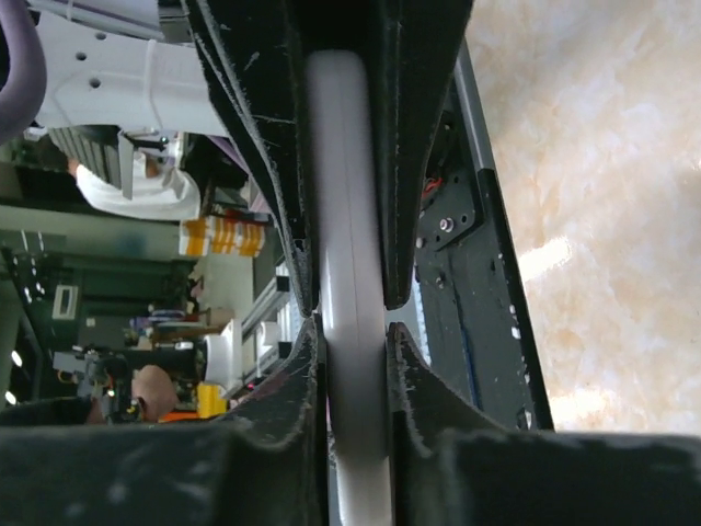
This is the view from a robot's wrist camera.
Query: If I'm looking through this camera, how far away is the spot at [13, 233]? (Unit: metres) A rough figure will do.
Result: 4.44 metres.
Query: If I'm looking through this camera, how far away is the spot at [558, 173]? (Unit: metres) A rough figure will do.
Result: 0.33 metres.
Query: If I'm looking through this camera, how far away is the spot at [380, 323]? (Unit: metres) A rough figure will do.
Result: 0.12 metres.
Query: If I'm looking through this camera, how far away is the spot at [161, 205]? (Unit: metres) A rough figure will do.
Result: 2.73 metres.
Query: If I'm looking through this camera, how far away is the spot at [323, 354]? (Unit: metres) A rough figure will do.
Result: 0.12 metres.
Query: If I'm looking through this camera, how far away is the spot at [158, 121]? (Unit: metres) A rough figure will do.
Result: 0.36 metres.
